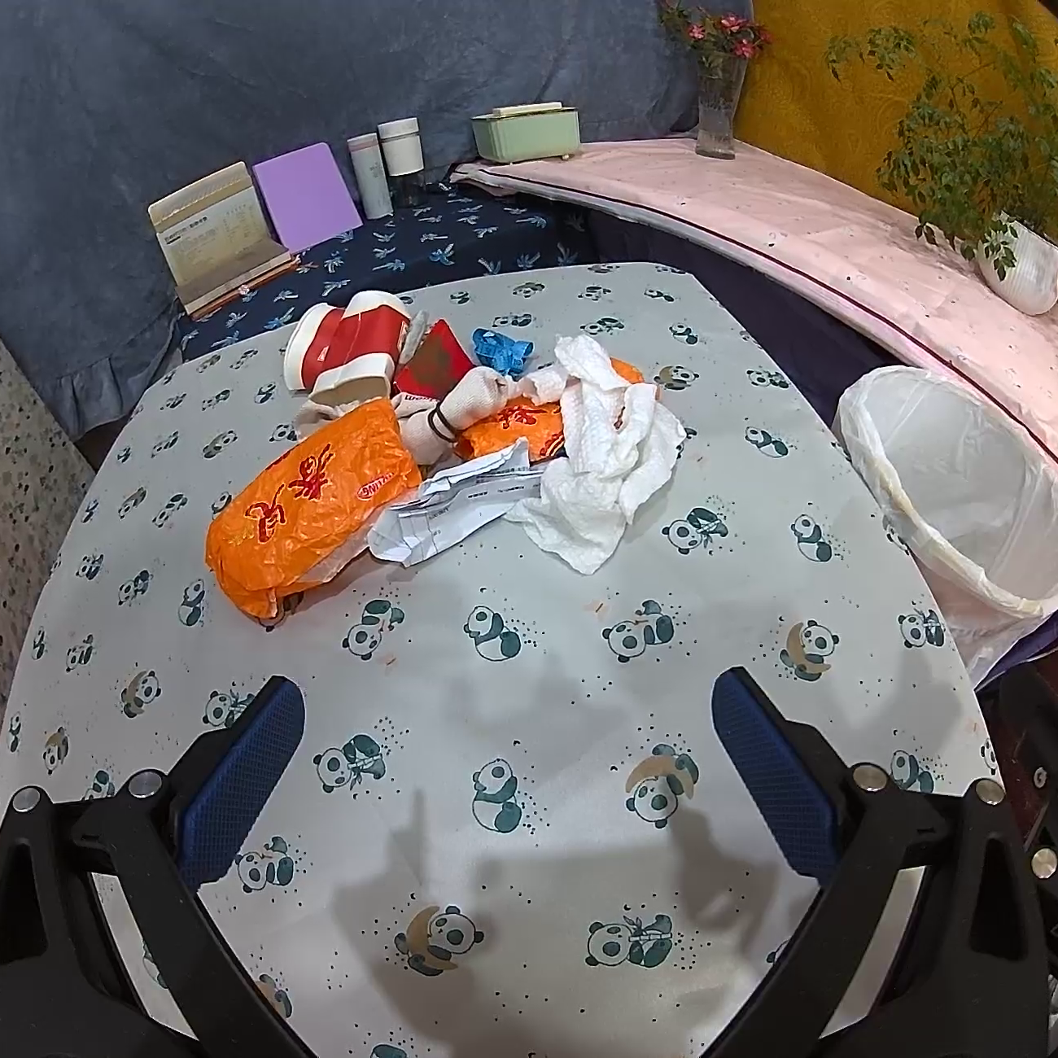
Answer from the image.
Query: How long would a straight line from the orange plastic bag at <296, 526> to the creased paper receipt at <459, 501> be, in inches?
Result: 3.5 in.
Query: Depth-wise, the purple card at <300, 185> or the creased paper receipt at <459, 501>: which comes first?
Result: The creased paper receipt.
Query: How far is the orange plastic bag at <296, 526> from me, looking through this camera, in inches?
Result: 10.0 in.
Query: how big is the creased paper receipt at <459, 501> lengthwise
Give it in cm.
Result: 9.8 cm.
